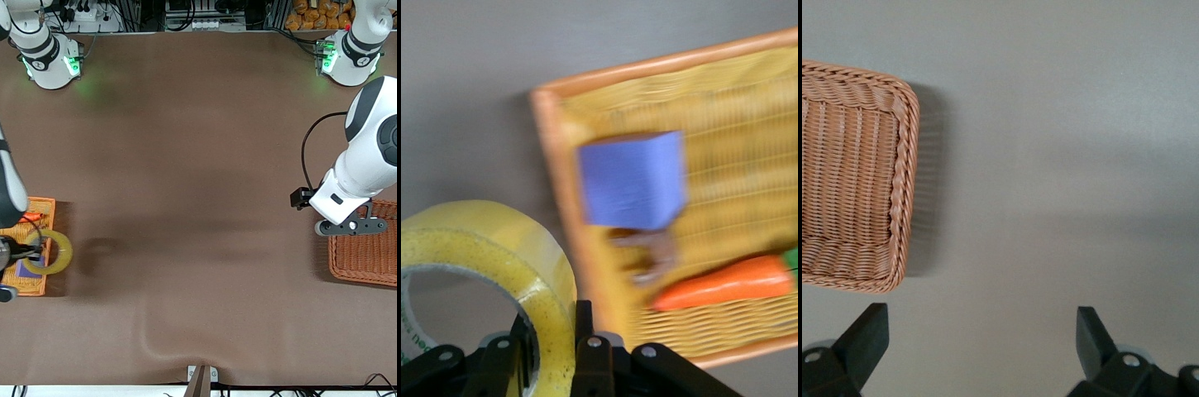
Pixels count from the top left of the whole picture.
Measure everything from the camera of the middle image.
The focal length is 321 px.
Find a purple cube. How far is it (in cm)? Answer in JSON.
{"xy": [634, 179], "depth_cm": 22.0}
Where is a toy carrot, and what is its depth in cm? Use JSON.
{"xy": [734, 281], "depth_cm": 32.7}
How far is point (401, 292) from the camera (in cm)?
16.4
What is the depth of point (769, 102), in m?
0.29
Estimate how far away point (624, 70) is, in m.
0.21
